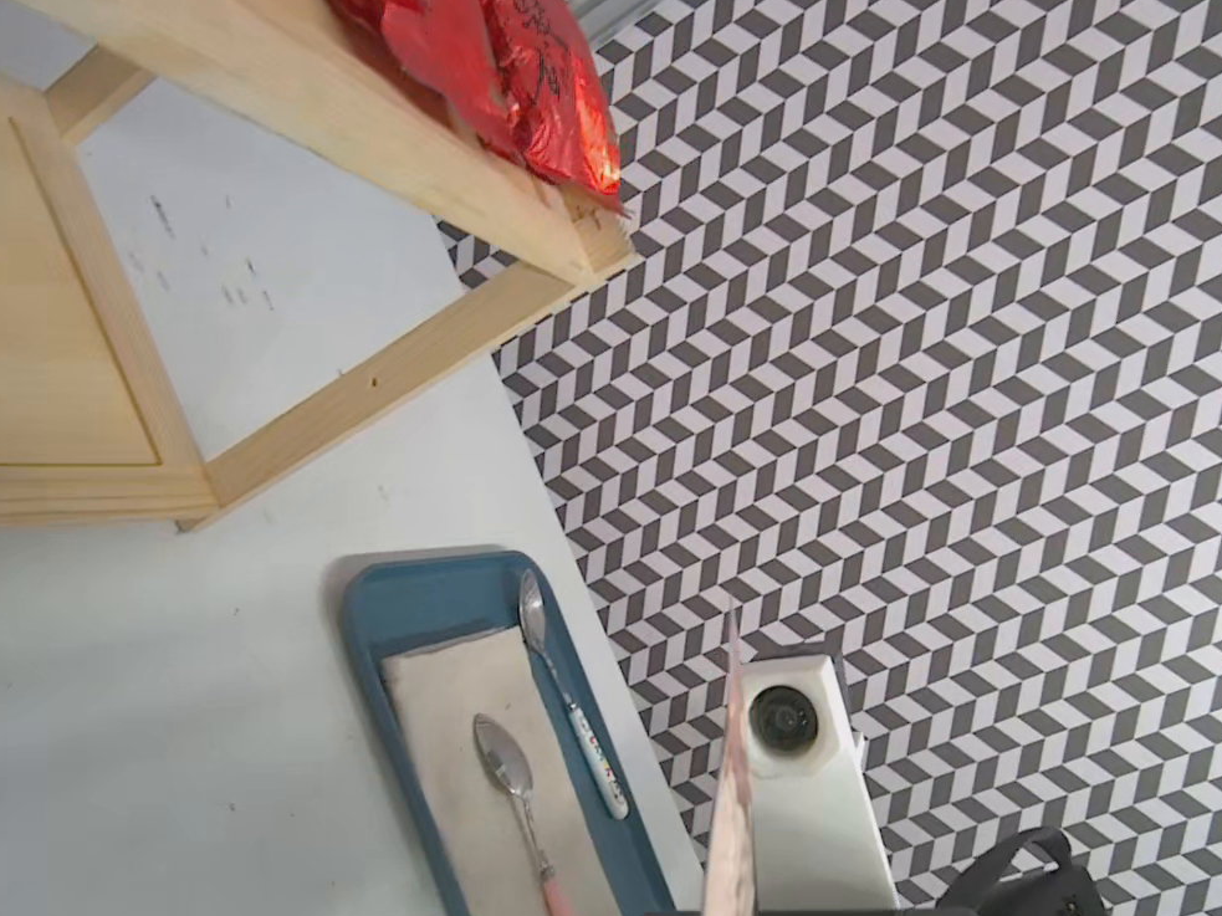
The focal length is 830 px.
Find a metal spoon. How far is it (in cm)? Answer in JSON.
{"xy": [533, 593], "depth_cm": 62.9}
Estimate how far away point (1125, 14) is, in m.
0.612
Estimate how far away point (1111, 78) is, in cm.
61.9
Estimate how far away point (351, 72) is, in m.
0.190
